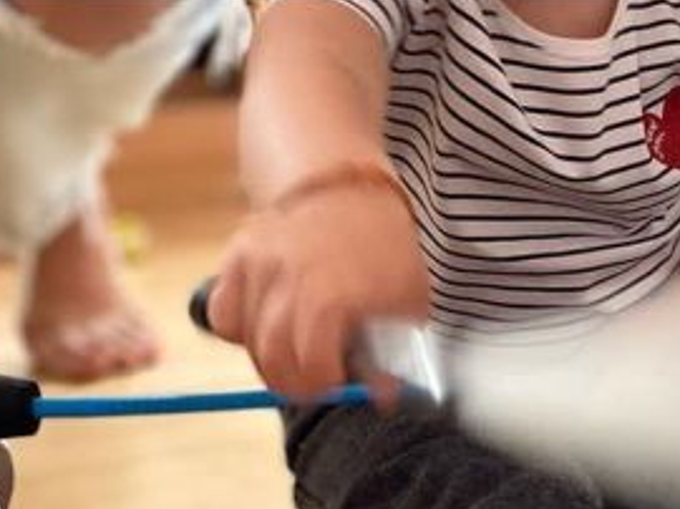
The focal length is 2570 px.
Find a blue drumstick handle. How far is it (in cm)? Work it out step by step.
Position in the image: (190, 401)
Opposite edges: (34, 409), (368, 396)
Size in pixels = sqrt((368 - 34)^2 + (409 - 396)^2) = 334 px
Physical size: about 13.1 cm
Depth = focal length * physical size / size in pixels = 2570 * 13.1 / 334 = 100.8 cm
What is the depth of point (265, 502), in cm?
149.0
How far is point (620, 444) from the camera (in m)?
1.281
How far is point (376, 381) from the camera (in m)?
0.973
